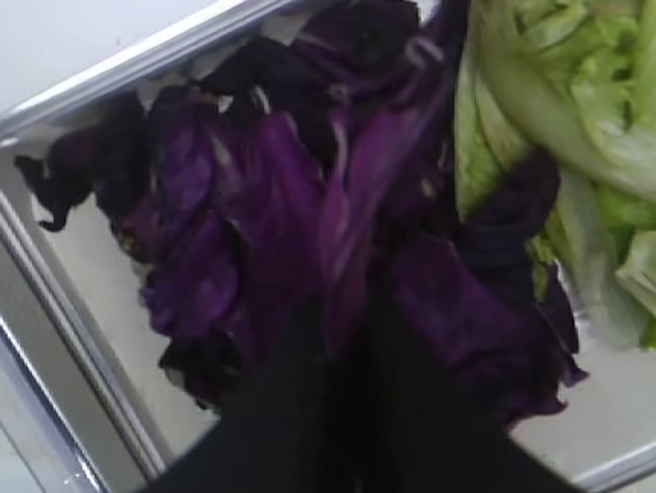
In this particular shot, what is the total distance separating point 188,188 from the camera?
17.7 cm

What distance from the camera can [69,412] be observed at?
222mm

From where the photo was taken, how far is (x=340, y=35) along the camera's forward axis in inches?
7.08

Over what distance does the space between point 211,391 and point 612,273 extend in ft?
0.351

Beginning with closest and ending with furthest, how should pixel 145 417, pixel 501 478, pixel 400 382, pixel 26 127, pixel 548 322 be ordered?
pixel 501 478
pixel 400 382
pixel 26 127
pixel 548 322
pixel 145 417

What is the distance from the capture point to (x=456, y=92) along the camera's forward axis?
18.3 cm

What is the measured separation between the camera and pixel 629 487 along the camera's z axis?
0.230 m

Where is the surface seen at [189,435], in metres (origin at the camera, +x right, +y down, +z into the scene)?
(-0.040, 0.055, 0.226)

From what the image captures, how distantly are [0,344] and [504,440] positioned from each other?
17.9cm

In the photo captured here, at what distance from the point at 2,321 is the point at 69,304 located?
18mm

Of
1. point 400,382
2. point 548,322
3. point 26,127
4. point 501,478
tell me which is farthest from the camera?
point 548,322

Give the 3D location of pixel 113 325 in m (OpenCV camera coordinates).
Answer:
(-0.060, 0.022, 0.216)

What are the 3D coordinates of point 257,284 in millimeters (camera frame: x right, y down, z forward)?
(-17, 9, 185)

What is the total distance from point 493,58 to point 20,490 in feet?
0.601

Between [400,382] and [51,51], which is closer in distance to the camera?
[400,382]

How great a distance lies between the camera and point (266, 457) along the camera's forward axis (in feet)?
0.247

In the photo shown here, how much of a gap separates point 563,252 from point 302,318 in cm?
10.9

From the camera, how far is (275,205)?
0.179m

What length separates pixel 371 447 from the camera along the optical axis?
9.6cm

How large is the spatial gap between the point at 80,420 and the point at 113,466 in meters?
0.017

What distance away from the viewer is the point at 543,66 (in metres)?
0.163

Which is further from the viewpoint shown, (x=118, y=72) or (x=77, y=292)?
(x=77, y=292)
